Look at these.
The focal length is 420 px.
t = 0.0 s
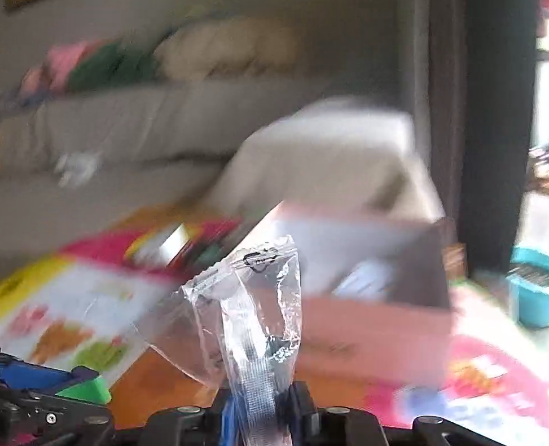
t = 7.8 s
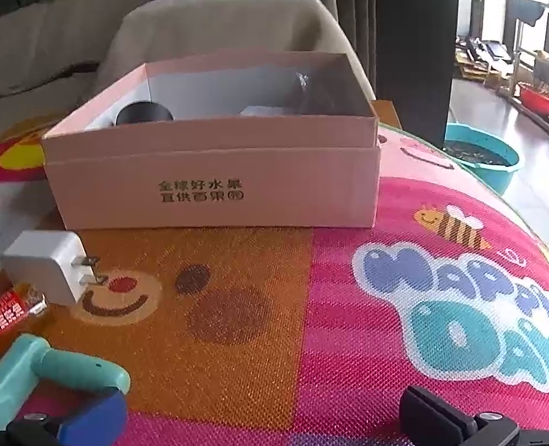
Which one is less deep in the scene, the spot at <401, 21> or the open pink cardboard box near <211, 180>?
The open pink cardboard box near <211, 180>.
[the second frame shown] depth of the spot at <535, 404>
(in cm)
14.7 cm.
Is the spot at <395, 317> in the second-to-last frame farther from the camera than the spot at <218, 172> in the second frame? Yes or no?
Yes.
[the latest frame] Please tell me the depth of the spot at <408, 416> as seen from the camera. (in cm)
12.0 cm.
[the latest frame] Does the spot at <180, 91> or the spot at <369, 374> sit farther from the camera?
The spot at <180, 91>.
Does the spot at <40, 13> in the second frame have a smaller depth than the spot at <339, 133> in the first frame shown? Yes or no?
No.
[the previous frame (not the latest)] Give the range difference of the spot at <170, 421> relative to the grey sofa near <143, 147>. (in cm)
-127.7 cm.
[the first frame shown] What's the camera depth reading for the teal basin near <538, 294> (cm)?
115.7 cm.
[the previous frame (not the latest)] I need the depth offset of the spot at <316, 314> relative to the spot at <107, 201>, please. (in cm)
-68.8 cm.
